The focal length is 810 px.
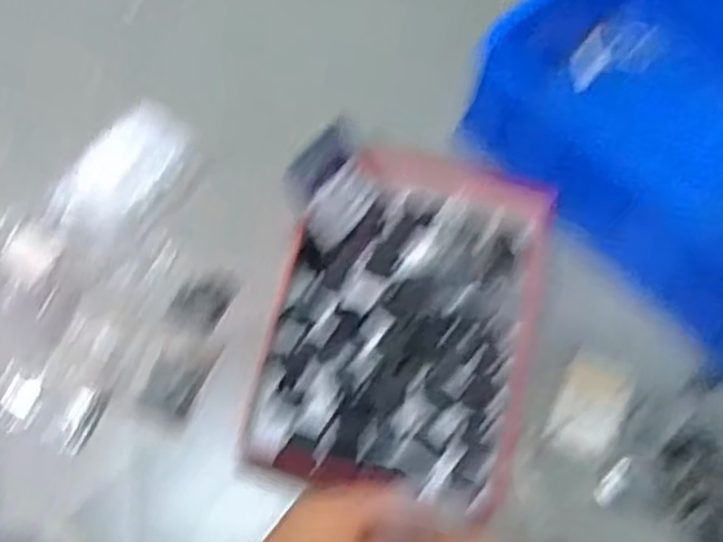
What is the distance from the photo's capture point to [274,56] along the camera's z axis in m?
1.50

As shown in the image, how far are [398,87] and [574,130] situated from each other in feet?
2.17

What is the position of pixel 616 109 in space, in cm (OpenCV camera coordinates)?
(27.3, -17.1, 95.7)

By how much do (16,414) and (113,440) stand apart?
9.2 centimetres

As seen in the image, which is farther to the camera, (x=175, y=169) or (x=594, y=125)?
(x=594, y=125)

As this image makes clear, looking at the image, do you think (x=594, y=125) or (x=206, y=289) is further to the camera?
(x=594, y=125)

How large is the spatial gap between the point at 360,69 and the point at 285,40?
145 mm

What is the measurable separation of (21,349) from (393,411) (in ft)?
1.16

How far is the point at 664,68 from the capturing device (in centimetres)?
94.2

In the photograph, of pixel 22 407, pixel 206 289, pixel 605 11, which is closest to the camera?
pixel 22 407

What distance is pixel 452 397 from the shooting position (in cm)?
78.0

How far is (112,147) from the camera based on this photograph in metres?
0.83

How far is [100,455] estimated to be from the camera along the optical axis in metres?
0.72

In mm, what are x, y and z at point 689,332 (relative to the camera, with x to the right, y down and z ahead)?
(314, 64, 829)

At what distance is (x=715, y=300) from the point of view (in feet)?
2.75

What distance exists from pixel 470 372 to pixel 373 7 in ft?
3.06

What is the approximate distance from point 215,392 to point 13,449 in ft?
0.63

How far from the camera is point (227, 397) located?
75.3 centimetres

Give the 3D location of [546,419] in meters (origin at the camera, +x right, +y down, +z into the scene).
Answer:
(0.169, 0.141, 0.773)

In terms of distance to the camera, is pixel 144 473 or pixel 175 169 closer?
pixel 144 473

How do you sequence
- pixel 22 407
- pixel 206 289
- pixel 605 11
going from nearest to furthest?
pixel 22 407 < pixel 206 289 < pixel 605 11

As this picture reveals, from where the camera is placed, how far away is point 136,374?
29.51 inches

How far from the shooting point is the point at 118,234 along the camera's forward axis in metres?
0.80
